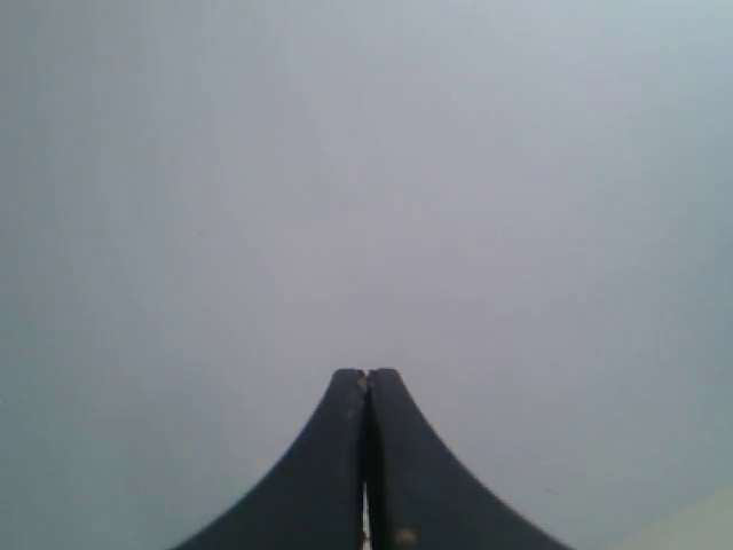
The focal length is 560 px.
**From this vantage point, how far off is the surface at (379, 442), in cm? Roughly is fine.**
9 centimeters

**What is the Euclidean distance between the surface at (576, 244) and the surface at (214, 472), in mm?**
472 millimeters

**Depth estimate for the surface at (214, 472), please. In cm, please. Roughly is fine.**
63 centimeters

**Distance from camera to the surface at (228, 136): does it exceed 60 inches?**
No

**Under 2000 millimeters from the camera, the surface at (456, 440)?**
Yes

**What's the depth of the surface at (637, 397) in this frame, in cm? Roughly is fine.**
63 centimeters

